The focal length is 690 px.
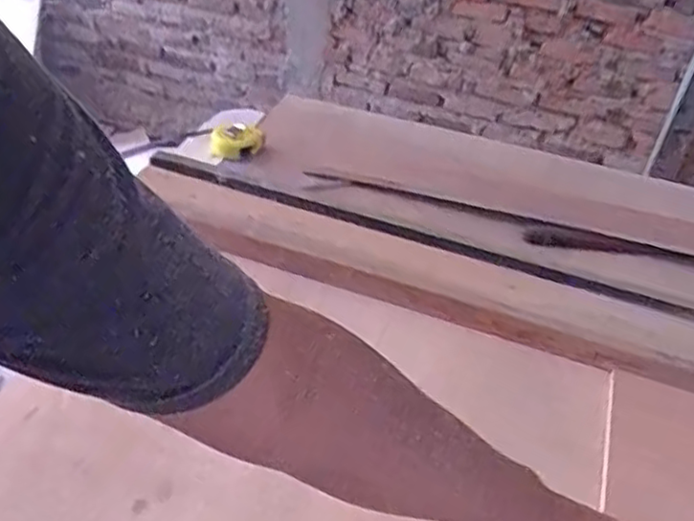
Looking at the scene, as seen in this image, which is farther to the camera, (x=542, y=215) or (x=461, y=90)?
(x=461, y=90)

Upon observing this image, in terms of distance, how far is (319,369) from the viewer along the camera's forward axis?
39.0 cm

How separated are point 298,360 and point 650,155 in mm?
1507

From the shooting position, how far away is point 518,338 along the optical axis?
2.429 ft

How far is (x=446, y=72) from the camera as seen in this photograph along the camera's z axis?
1.622 m

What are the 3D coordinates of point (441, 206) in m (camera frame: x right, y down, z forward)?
(0.123, -0.070, 0.894)

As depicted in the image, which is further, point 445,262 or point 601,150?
point 601,150

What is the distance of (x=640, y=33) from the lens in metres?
1.314

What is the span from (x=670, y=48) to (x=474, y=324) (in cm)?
93.3

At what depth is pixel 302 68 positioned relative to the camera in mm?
1740

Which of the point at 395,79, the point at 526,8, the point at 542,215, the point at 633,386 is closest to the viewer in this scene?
the point at 633,386

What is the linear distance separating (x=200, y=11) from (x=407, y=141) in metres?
0.972

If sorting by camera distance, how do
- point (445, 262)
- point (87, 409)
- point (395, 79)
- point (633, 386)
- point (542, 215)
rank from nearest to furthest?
point (87, 409), point (633, 386), point (445, 262), point (542, 215), point (395, 79)

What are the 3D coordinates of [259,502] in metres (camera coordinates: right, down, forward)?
(-0.073, 0.202, 0.578)

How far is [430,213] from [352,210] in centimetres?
10.4

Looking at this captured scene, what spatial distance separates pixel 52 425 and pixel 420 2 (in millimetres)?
1218

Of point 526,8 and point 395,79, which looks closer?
point 526,8

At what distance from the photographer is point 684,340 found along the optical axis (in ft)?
2.365

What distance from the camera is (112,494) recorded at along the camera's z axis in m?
0.578

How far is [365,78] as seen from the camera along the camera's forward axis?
169.4 centimetres

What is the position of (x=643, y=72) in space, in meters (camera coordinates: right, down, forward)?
(0.615, -0.390, 1.430)

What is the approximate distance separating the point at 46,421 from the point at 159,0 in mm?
1407

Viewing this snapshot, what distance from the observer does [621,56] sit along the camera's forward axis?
1400 mm
